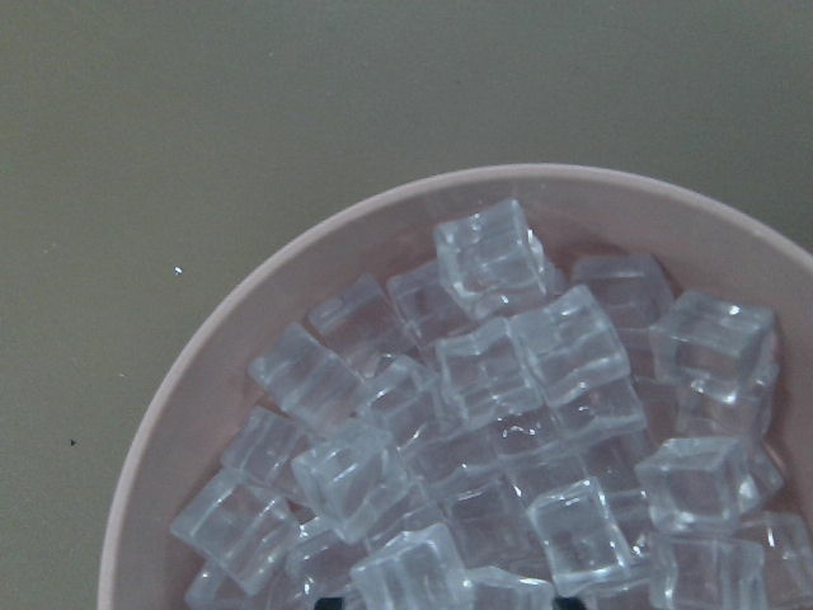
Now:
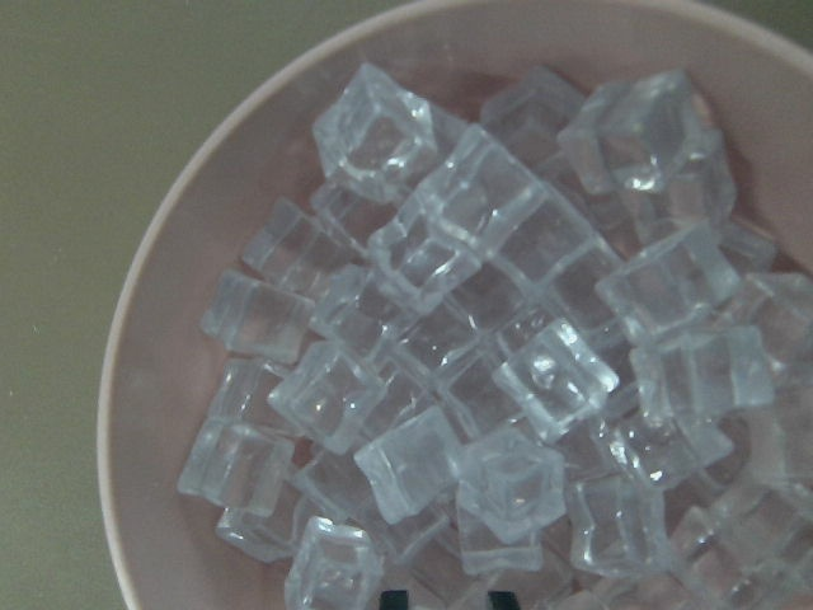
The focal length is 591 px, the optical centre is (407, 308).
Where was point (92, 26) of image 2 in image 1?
[168, 31]
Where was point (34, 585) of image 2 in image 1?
out of view
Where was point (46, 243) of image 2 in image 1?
[44, 229]
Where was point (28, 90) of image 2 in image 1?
[77, 69]
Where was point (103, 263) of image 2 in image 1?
[101, 270]
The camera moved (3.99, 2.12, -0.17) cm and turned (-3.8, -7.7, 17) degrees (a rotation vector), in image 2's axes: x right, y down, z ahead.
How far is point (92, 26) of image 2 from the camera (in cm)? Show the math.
In image 1: (168, 31)
Lens distortion: small
With the camera's turn undone = (168, 31) rotated by (3.8, 7.7, -17) degrees = (177, 68)
Disparity in x = 177 - 92 = 85 px
Pixels from centre = 177 - 407 = -230 px
Depth = (focal length * move right - pixels from centre * move ahead) / disparity = (591 * 3.99 - (-230) * (-0.17)) / 85 = (2358.09 - 39.1) / 85 = 2318.99 / 85 = 27.3 cm
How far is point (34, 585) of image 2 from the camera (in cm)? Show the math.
In image 1: out of view, so can't triangulate
Estimated depth ≈ 26.8 cm
